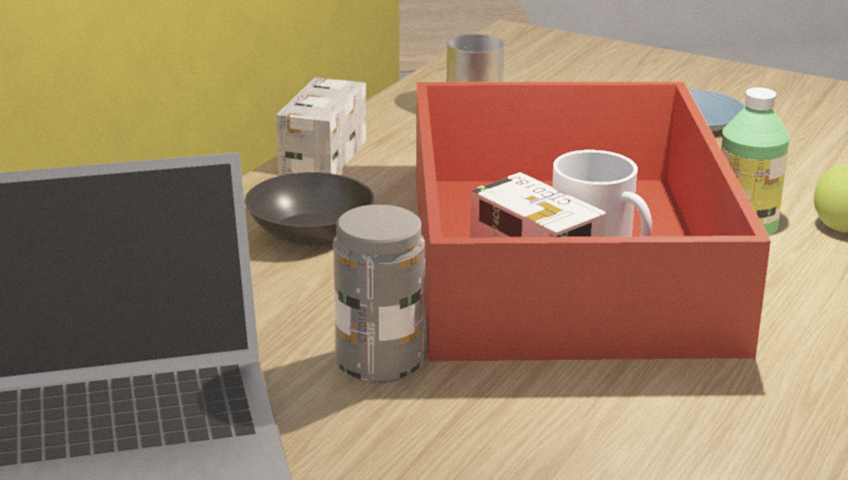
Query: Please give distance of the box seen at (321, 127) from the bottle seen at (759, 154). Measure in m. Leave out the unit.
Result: 0.48
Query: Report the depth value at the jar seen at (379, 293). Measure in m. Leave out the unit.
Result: 1.26
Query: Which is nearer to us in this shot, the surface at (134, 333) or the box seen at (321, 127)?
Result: surface at (134, 333)
